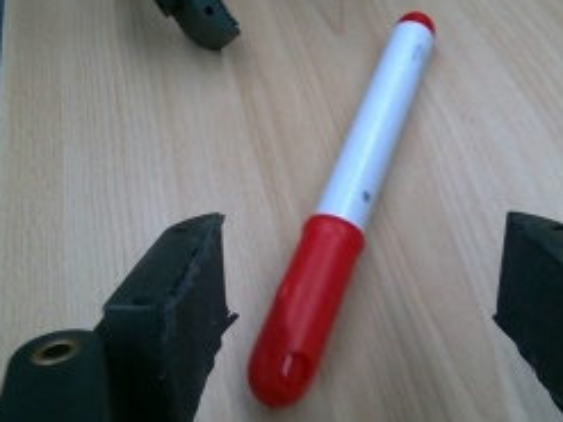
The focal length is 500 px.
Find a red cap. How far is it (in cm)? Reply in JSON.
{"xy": [290, 345], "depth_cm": 11.4}
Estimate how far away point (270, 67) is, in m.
0.179
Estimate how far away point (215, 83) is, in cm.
17.5
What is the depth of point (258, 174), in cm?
15.5
